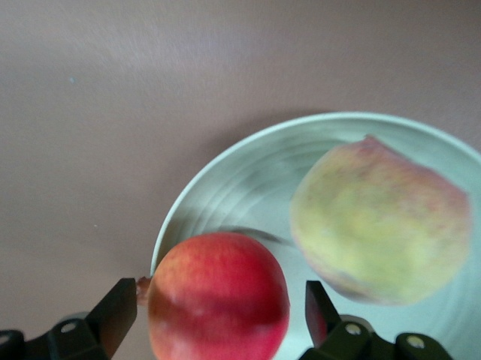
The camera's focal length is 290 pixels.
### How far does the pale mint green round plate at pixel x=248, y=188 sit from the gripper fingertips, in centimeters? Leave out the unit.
5.9

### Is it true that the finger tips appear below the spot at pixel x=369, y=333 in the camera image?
no

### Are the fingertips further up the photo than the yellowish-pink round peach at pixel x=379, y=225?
no

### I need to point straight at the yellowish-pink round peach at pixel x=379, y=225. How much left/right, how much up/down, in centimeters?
right by 6.2 and up by 4.9

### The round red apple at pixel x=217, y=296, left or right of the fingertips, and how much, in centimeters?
left by 0.1

